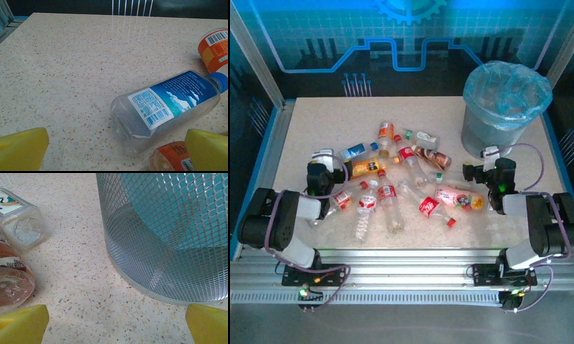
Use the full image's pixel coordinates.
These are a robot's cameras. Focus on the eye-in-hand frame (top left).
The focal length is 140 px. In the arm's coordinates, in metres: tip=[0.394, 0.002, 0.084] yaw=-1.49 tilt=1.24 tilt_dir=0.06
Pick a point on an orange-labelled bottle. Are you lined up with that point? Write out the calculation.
Orange-labelled bottle: at (169, 162)
Spot straight below the gripper: (112, 165)
Offset right in the picture ≈ 0.039 m
Offset up in the picture ≈ -0.011 m, ignoring height (the point only appears above the landing spot because of the viewpoint)
Picture right, in the arm's axes = (cos(yaw), sin(yaw)) = (cos(-1.49), sin(-1.49)) = (0.081, -0.997)
Picture up, in the arm's axes = (-sin(yaw), cos(yaw)) = (0.997, 0.081)
Move = offset right · picture right + offset up · picture up = 0.039 · (0.081, -0.997) + (-0.011) · (0.997, 0.081) = (-0.008, -0.040) m
Target = tip + move = (0.394, 0.002) + (-0.008, -0.040) = (0.386, -0.038) m
Length of the move = √((-0.008)² + (-0.040)²) = 0.041 m
Lined up (within 0.02 m)? 0.041 ≥ 0.02, so no
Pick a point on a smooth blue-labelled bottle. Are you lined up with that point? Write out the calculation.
Smooth blue-labelled bottle: at (171, 103)
Spot straight below the gripper: (112, 165)
Offset right in the picture ≈ 0.056 m
Offset up in the picture ≈ 0.043 m
Picture right, in the arm's axes = (cos(yaw), sin(yaw)) = (cos(-1.49), sin(-1.49)) = (0.081, -0.997)
Picture up, in the arm's axes = (-sin(yaw), cos(yaw)) = (0.997, 0.081)
Move = offset right · picture right + offset up · picture up = 0.056 · (0.081, -0.997) + 0.043 · (0.997, 0.081) = (0.047, -0.052) m
Target = tip + move = (0.394, 0.002) + (0.047, -0.052) = (0.441, -0.050) m
Length of the move = √(0.047² + (-0.052)²) = 0.070 m
Lined up (within 0.02 m)? 0.070 ≥ 0.02, so no
